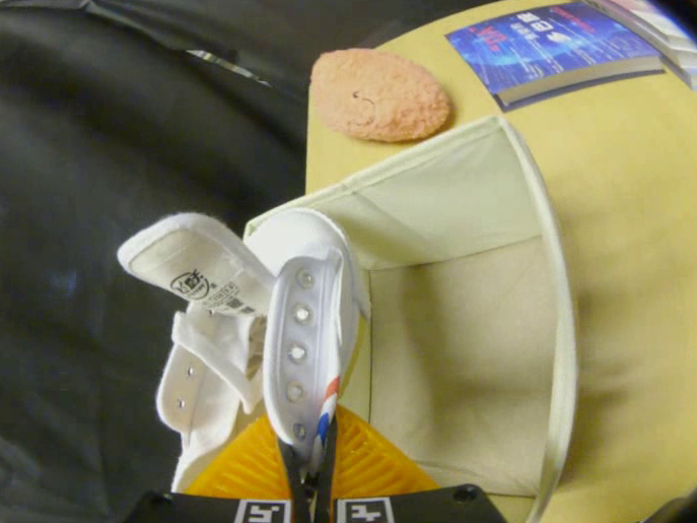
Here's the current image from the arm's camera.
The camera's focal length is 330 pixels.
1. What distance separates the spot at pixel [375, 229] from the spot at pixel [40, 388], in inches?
17.9
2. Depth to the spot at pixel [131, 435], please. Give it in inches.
13.3
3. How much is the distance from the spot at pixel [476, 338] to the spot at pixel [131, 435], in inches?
18.6
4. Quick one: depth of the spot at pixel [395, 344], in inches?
12.6
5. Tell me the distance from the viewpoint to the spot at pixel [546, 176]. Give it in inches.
10.4
